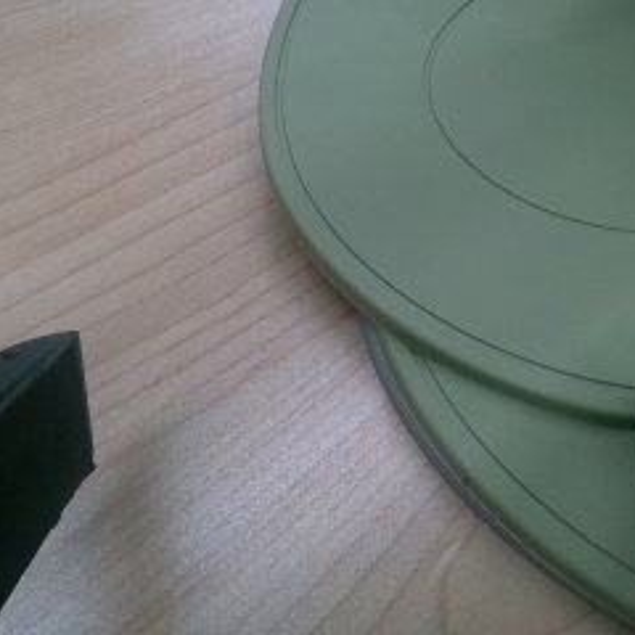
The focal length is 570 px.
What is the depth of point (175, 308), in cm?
12.6
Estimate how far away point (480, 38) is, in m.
0.137
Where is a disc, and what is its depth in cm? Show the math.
Pixel: (541, 469)
Edges: (529, 551), (632, 430)
Size in pixels = sqrt((632 - 529)**2 + (551 - 430)**2) = 159 px
Physical size ~ 2.5 cm
Distance = focal length * physical size / size in pixels = 570 * 2.5 / 159 = 9.0 cm
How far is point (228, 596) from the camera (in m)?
0.096
